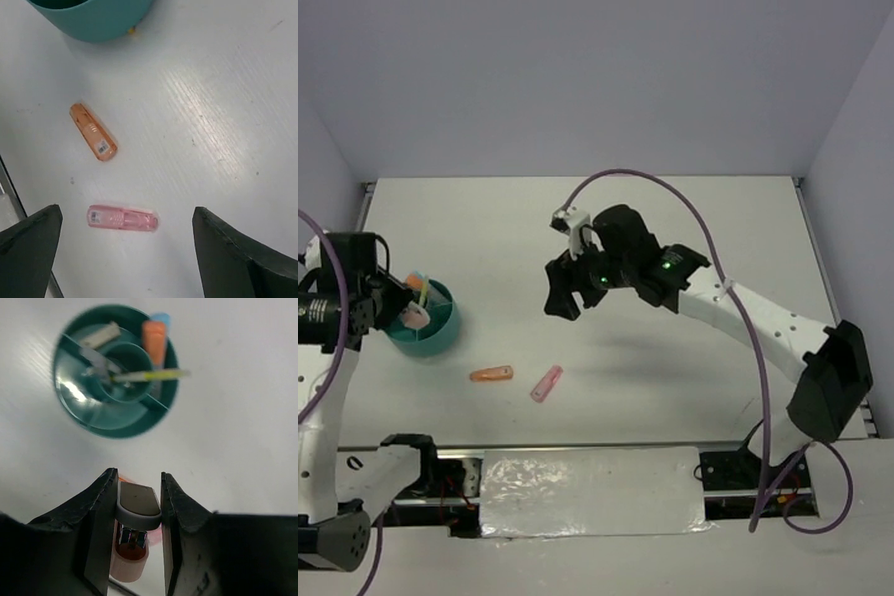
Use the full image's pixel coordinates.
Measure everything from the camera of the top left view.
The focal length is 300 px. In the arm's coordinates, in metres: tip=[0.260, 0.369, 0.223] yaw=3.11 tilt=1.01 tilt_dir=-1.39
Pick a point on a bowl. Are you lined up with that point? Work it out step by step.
Bowl: at (93, 16)
Spot straight below the gripper: (189, 209)
Gap right in the image: about -0.084 m
Gap up in the image: about 0.200 m
Image right, in the arm's axes = (cos(yaw), sin(yaw)) = (cos(3.11), sin(3.11)) = (-1.000, 0.032)
Image up, in the arm's axes = (-sin(yaw), cos(yaw)) = (-0.032, -1.000)
Move = gap right * image right + gap up * image up = -0.084 * (-1.000, 0.032) + 0.200 * (-0.032, -1.000) = (0.078, -0.203) m
Goal = tip + move = (0.260, 0.369) + (0.078, -0.203) = (0.338, 0.166) m
Length of the move = sqrt(0.078^2 + (-0.203)^2) = 0.217 m
Lined up (within 0.02 m)? 0.217 >= 0.02, so no
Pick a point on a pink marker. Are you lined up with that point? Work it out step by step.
Pink marker: at (121, 218)
Spot straight below the gripper: (189, 209)
Gap right in the image: about -0.079 m
Gap up in the image: about -0.010 m
Image right, in the arm's axes = (cos(yaw), sin(yaw)) = (cos(3.11), sin(3.11)) = (-1.000, 0.032)
Image up, in the arm's axes = (-sin(yaw), cos(yaw)) = (-0.032, -1.000)
Move = gap right * image right + gap up * image up = -0.079 * (-1.000, 0.032) + (-0.010) * (-0.032, -1.000) = (0.079, 0.007) m
Goal = tip + move = (0.260, 0.369) + (0.079, 0.007) = (0.339, 0.376) m
Length of the move = sqrt(0.079^2 + 0.007^2) = 0.079 m
Lined up (within 0.02 m)? 0.079 >= 0.02, so no
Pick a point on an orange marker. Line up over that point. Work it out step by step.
Orange marker: at (93, 131)
Spot straight below the gripper: (189, 209)
Gap right in the image: about -0.115 m
Gap up in the image: about 0.095 m
Image right, in the arm's axes = (cos(yaw), sin(yaw)) = (cos(3.11), sin(3.11)) = (-1.000, 0.032)
Image up, in the arm's axes = (-sin(yaw), cos(yaw)) = (-0.032, -1.000)
Move = gap right * image right + gap up * image up = -0.115 * (-1.000, 0.032) + 0.095 * (-0.032, -1.000) = (0.112, -0.099) m
Goal = tip + move = (0.260, 0.369) + (0.112, -0.099) = (0.372, 0.270) m
Length of the move = sqrt(0.112^2 + (-0.099)^2) = 0.149 m
Already lined up (within 0.02 m)? 0.149 >= 0.02, so no
